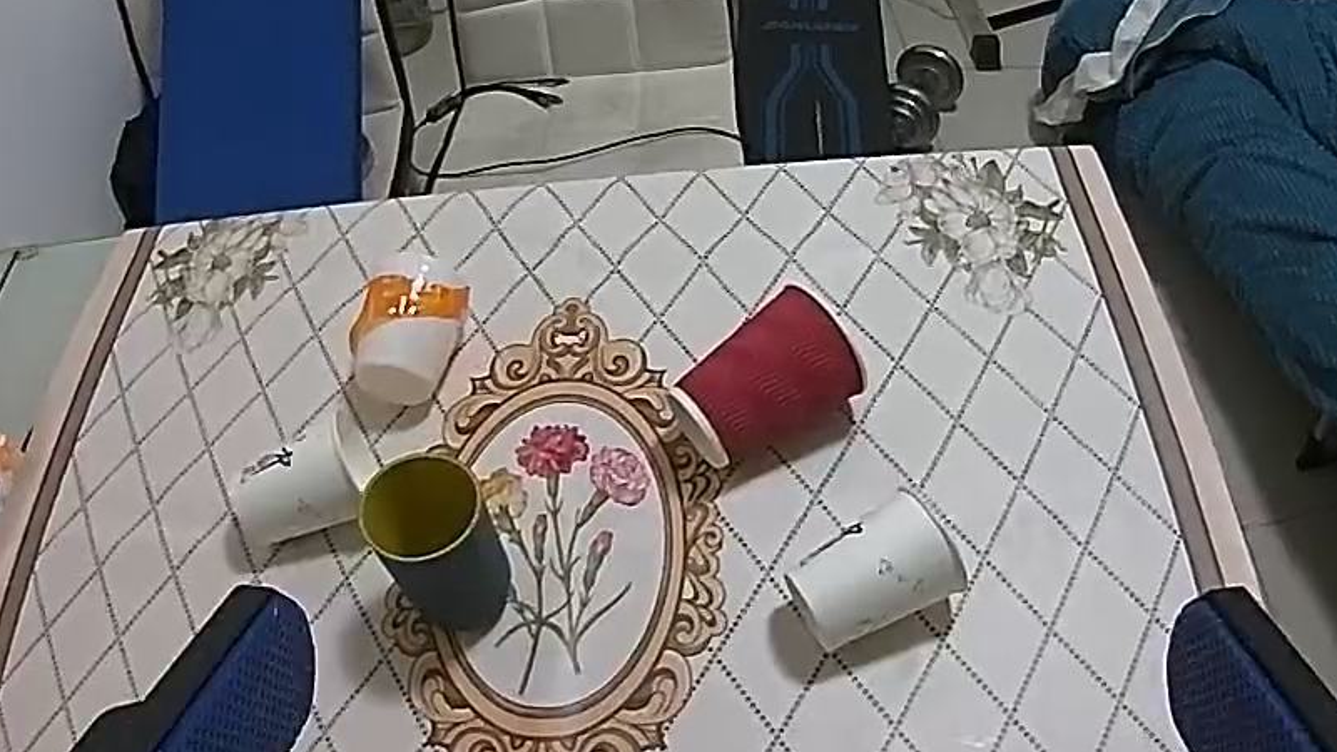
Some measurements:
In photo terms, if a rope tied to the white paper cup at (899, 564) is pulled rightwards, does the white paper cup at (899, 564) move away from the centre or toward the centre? away from the centre
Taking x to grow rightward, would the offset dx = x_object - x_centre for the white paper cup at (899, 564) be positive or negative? positive
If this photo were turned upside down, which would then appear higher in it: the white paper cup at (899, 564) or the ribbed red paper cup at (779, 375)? the white paper cup
